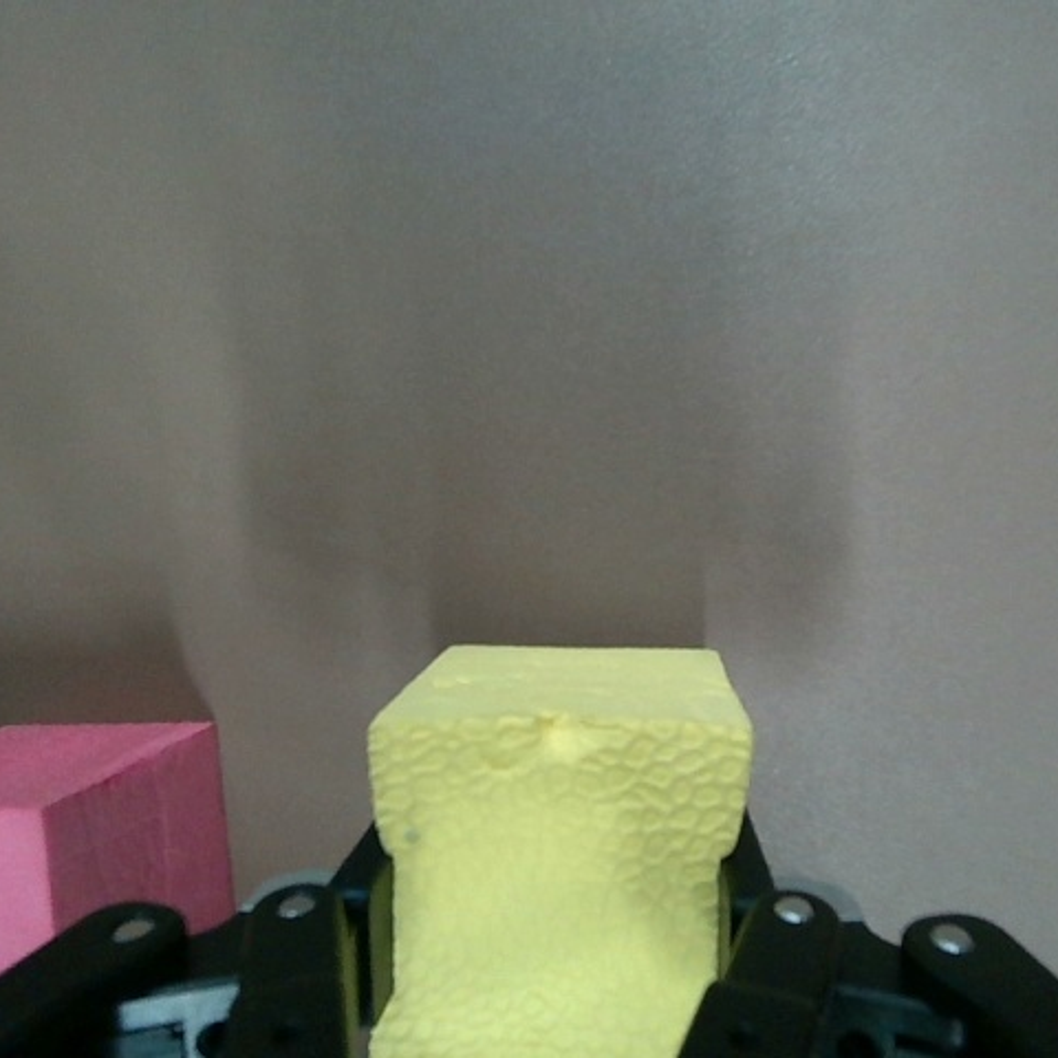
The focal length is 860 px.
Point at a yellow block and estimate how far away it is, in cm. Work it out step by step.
Location: (558, 783)
Endpoints: (391, 851), (728, 851)
Size in pixels = 728 − 391 = 337 px
Real size ≈ 5.1 cm
Distance = focal length × real size ÷ size in pixels = 860 × 5.1 ÷ 337 = 13.0 cm
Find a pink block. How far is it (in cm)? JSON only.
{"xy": [45, 825], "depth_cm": 16.2}
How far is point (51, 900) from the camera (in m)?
0.162
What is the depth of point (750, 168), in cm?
19.7
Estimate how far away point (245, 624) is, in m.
0.216
